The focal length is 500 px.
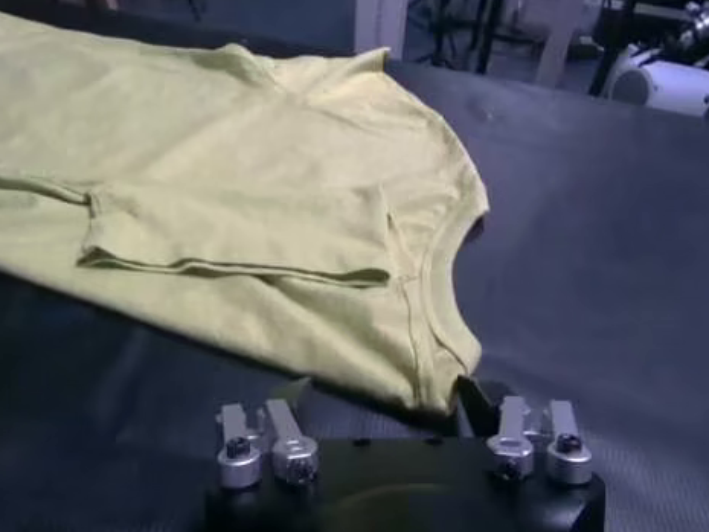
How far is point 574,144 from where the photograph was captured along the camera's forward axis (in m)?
0.441

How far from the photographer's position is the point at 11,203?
31.2 centimetres

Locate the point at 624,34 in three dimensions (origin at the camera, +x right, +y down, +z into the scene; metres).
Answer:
(1.059, -0.907, 1.944)

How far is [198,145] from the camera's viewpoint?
382 millimetres

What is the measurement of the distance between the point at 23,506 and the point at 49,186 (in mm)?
209

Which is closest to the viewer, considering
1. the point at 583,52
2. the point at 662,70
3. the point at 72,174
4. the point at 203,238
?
the point at 203,238

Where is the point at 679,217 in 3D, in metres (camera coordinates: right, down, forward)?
(0.243, -0.036, 0.369)

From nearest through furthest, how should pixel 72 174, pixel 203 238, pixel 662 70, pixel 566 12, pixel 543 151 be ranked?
pixel 203 238, pixel 72 174, pixel 543 151, pixel 566 12, pixel 662 70

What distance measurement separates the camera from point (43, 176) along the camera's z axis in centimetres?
33.6

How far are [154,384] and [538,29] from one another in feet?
11.594

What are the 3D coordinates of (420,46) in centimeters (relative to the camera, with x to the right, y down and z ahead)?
(40.3, -134.2, 307.1)

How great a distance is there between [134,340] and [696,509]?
263 millimetres

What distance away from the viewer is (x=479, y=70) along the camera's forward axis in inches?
83.15

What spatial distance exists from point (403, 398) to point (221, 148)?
245 mm

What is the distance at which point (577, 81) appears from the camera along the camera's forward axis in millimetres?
2809

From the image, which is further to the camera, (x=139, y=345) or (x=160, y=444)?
(x=139, y=345)

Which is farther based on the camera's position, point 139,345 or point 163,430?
point 139,345

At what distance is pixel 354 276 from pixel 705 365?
0.196 meters

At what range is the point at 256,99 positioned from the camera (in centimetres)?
44.9

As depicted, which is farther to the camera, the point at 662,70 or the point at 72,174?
the point at 662,70

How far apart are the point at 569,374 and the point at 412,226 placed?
0.133 metres

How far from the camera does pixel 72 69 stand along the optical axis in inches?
18.28

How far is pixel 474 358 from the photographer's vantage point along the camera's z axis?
250 millimetres
